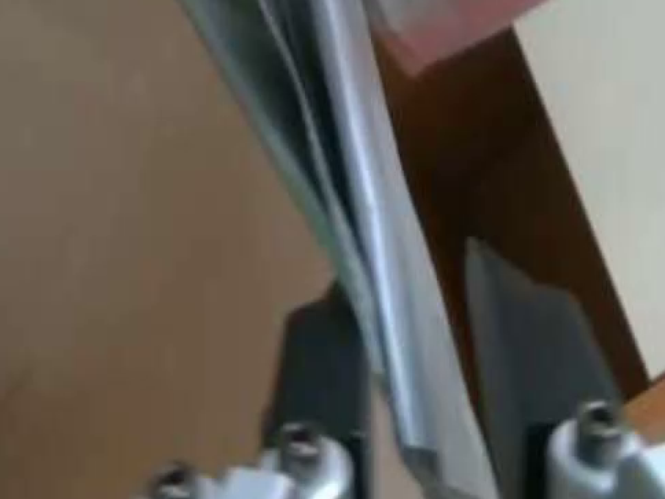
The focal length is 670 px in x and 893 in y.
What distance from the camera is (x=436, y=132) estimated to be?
75.6cm

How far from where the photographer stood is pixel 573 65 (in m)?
0.404

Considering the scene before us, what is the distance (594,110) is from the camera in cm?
38.7

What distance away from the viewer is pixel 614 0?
0.389m

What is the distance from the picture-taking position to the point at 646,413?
352 mm

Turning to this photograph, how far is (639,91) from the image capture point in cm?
36.7

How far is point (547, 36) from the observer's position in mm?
424
